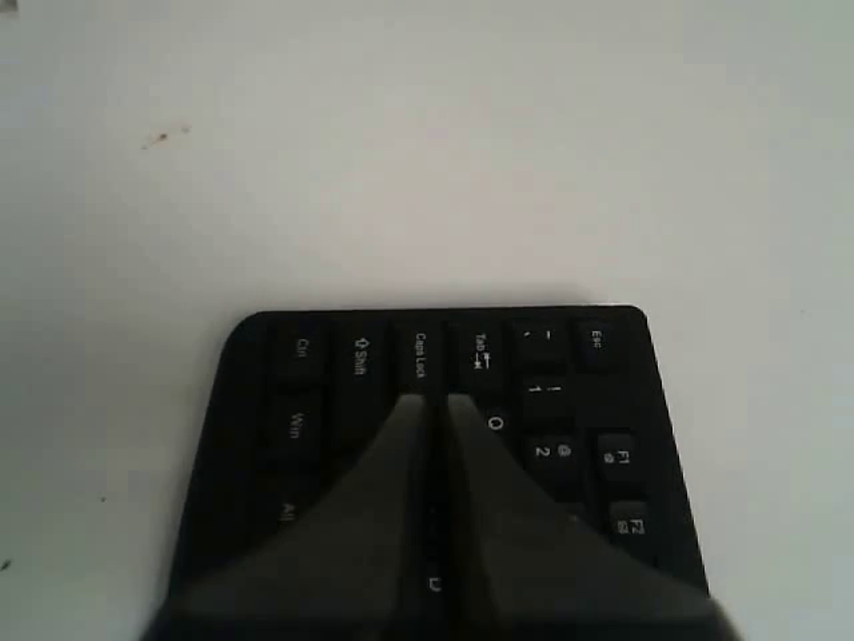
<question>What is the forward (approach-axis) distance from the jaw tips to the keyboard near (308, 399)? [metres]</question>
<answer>0.070</answer>
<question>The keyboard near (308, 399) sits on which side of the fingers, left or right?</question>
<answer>left</answer>
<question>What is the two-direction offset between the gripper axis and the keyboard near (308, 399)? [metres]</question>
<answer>left: 0.035; down: 0.024</answer>
